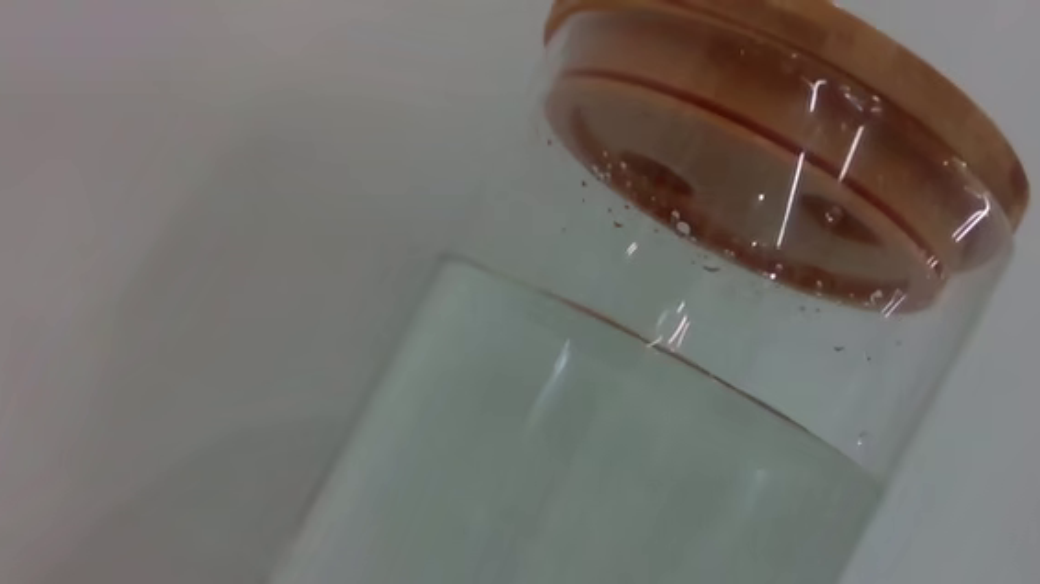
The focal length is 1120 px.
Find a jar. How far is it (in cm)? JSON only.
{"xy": [649, 399], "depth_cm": 26.6}
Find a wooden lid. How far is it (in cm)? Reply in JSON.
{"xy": [816, 28], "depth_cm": 25.9}
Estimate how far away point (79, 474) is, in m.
0.39
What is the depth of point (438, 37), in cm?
41.1
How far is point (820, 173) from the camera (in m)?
0.28
